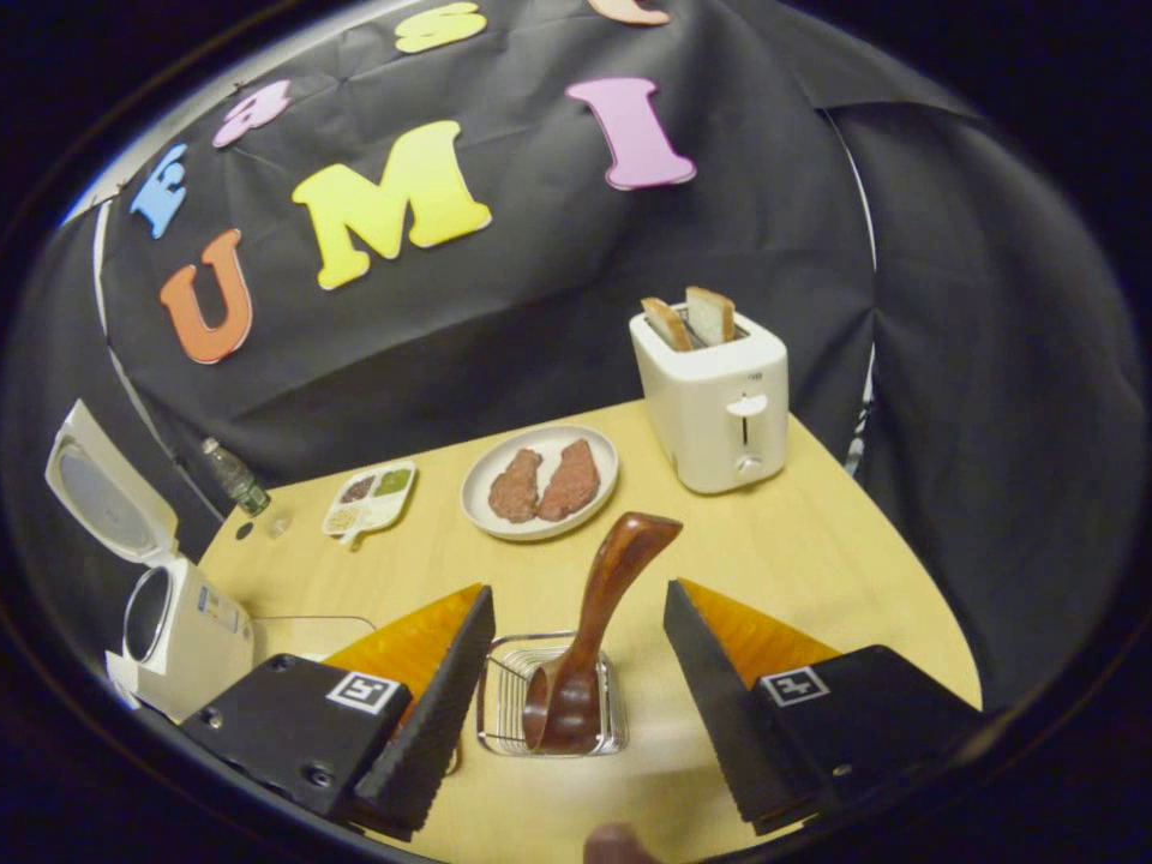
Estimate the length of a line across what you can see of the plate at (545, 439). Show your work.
Real size ≈ 20.2 cm
Edges: (460, 503), (617, 464)
Size in the image = √((617 − 460)² + (503 − 464)²) = 162 px
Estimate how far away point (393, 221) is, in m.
0.550
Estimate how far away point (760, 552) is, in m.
0.306
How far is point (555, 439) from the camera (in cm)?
54.8
